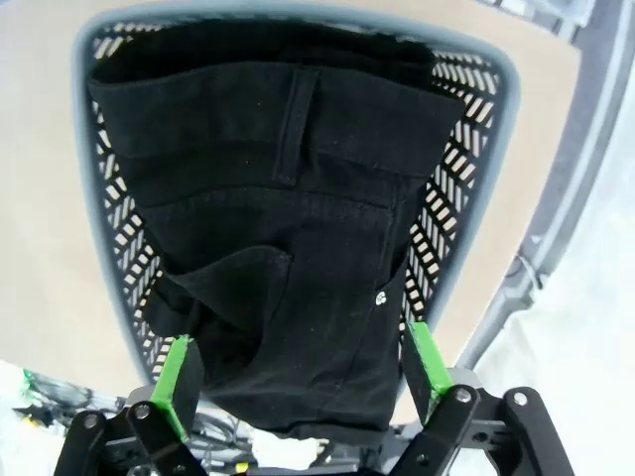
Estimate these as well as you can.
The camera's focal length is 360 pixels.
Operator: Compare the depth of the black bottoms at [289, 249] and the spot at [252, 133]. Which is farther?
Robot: The black bottoms at [289, 249] is further.
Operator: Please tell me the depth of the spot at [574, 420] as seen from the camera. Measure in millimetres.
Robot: Around 1103mm.
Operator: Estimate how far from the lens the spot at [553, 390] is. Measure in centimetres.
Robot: Close to 126.3cm.
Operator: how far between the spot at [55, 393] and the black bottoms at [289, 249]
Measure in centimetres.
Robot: roughly 103.5cm
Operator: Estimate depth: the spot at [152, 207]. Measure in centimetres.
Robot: That's 17.2cm.
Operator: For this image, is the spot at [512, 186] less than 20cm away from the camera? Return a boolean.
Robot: False
